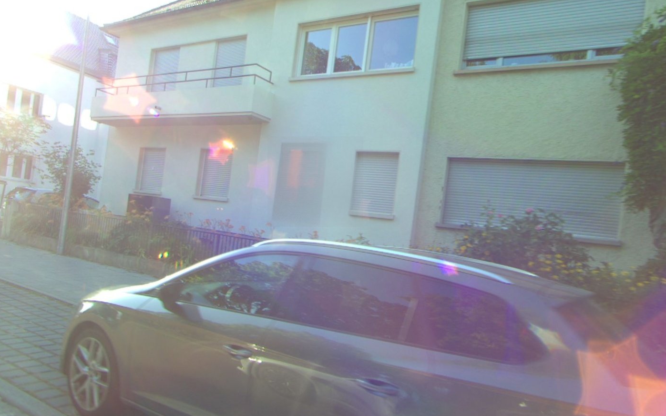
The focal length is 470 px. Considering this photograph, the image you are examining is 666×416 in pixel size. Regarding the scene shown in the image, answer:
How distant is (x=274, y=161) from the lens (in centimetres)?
1205

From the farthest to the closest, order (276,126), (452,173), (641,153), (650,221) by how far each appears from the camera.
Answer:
(276,126)
(452,173)
(650,221)
(641,153)

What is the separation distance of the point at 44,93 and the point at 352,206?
1976 cm

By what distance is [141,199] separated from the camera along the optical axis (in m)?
13.8

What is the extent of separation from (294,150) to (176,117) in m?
3.84

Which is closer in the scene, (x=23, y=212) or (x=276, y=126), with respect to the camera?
(x=276, y=126)

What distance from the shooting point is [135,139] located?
15776 mm

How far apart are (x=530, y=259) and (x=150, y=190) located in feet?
40.8

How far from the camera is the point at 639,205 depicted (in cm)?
703

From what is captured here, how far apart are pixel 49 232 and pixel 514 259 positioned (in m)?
11.9

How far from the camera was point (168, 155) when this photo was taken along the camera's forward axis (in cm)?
1467

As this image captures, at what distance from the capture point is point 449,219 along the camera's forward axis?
961cm

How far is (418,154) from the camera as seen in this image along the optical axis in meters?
9.82

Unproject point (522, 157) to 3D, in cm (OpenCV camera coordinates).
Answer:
(358, -92, 877)

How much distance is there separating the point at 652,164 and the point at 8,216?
15.7 metres

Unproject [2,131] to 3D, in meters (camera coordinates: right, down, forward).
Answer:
(-12.12, -2.65, 18.16)

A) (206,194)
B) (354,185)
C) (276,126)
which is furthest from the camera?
(206,194)

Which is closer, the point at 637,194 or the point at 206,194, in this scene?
the point at 637,194

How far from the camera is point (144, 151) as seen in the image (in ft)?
51.2

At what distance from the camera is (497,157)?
9.03m

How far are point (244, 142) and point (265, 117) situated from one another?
3.88ft

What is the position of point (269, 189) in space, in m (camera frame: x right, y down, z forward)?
(-1.61, -0.44, 12.06)

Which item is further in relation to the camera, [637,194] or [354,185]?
[354,185]
